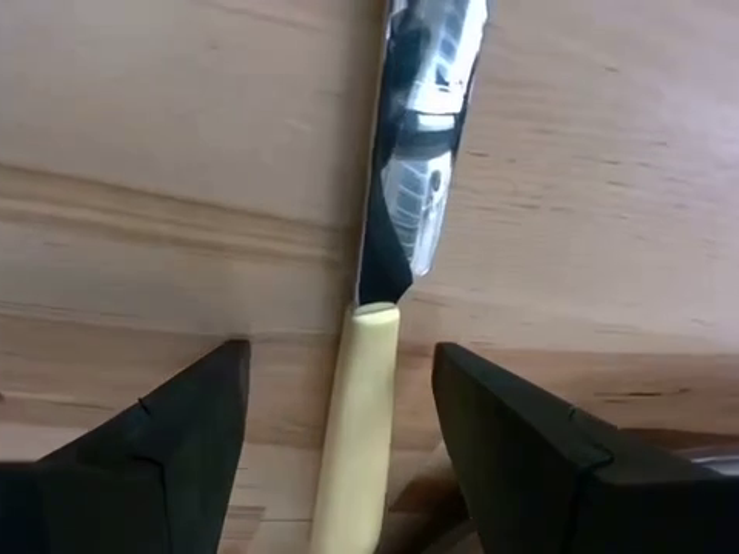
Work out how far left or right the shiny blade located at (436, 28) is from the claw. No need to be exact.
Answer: 7 mm to the right
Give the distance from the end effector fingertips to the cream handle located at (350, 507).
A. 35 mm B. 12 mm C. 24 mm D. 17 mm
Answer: A.
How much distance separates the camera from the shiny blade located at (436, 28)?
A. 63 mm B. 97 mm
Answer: A.
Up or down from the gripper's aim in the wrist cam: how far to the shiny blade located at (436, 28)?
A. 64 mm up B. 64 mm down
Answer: A.
